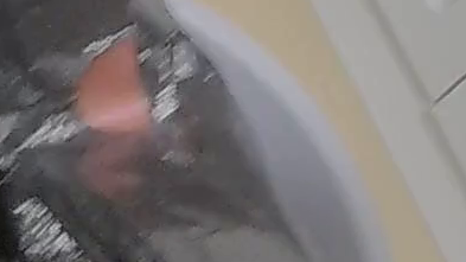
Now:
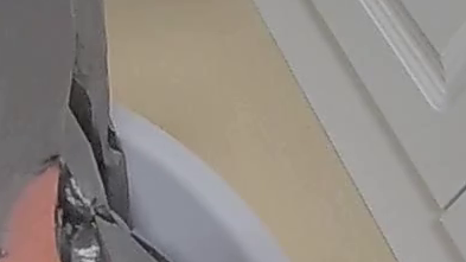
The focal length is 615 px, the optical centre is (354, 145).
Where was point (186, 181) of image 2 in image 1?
[251, 63]
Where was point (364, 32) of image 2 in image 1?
out of view
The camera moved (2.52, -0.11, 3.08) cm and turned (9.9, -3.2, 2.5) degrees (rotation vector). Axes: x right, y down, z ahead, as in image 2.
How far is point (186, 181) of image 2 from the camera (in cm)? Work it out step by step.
Same point in image 1: (251, 63)
Lens distortion: small
With the camera's turn undone = (251, 63) rotated by (-9.9, 3.2, -2.5) degrees = (286, 174)
Shift in x = 286 - 186 = 100 px
Pixels from centre = 286 - 354 = -68 px
Depth = (focal length · move right - pixels from centre · move ahead) / shift = (615 · 2.52 - (-68) · 3.08) / 100 = (1549.8 - (-209.44)) / 100 = 1759.24 / 100 = 17.6 cm
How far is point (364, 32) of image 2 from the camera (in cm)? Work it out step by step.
Same point in image 1: out of view, so can't triangulate
Depth by eye ≈ 46.8 cm
